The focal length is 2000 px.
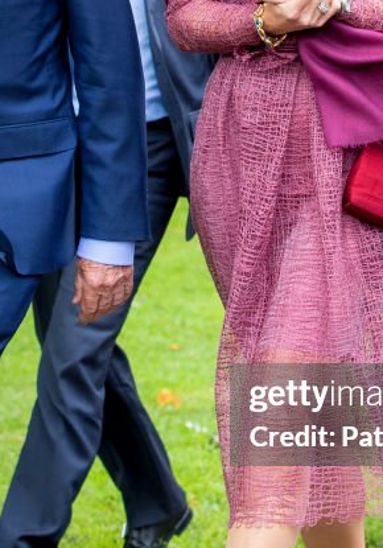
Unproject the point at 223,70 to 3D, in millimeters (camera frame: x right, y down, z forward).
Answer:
(78, -493, 4846)

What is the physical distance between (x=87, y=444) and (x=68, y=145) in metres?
1.48

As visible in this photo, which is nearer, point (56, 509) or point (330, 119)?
point (330, 119)

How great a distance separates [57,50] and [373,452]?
4.22ft

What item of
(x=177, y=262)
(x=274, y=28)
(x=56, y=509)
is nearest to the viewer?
(x=274, y=28)

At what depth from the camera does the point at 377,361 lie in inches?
185

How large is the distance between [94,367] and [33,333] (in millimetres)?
4417

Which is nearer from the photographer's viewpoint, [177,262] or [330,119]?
[330,119]

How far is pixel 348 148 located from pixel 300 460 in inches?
28.7

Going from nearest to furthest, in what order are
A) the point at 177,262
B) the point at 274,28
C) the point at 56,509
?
the point at 274,28 → the point at 56,509 → the point at 177,262

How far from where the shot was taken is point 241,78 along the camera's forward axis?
4763mm

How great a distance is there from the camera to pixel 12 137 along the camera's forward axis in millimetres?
4924

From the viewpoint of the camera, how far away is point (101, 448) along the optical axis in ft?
22.1

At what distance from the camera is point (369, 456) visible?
473cm

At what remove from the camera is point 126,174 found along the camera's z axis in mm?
5073

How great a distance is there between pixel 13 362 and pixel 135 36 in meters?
4.88

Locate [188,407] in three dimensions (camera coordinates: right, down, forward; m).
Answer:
(-0.01, 0.58, 8.82)

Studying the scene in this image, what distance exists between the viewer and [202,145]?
4.83m

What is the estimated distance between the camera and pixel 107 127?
5.04 meters

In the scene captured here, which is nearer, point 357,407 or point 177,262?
point 357,407

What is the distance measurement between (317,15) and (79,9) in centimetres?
75

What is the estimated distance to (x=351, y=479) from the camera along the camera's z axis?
4.68m

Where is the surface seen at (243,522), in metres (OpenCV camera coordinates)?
(0.12, 0.56, 4.58)
